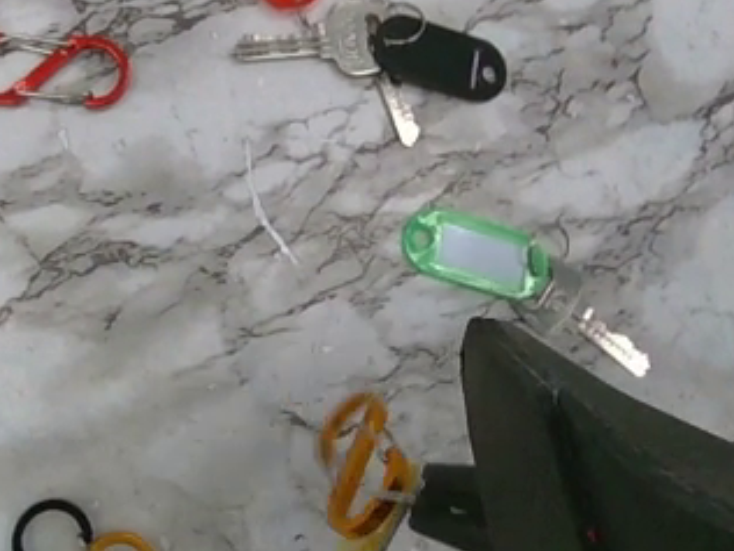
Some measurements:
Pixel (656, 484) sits 85 mm from the camera.
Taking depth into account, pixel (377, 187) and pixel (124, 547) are 135 mm apart.
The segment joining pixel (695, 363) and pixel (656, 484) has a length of 251 mm.
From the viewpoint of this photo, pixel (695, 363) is 322 mm away.
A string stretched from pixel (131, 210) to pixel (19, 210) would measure 33 mm.
